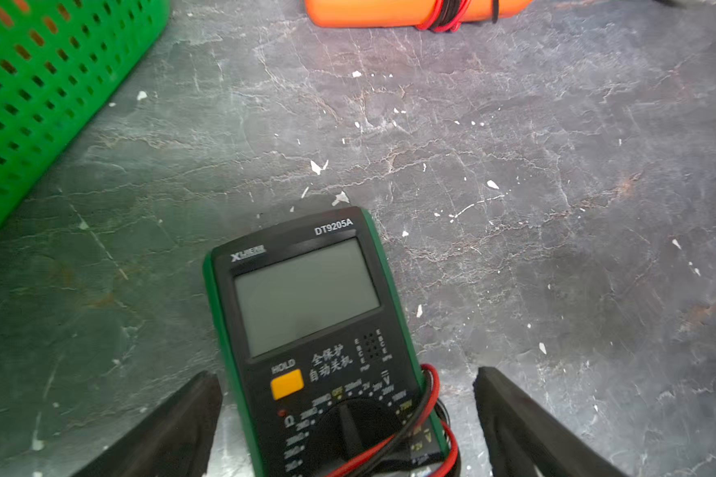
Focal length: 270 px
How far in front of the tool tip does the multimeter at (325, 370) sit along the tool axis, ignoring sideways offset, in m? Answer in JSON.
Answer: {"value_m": 0.014}
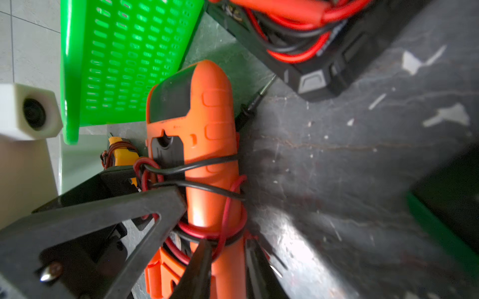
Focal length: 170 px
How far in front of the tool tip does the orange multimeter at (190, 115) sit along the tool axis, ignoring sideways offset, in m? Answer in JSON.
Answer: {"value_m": 0.028}
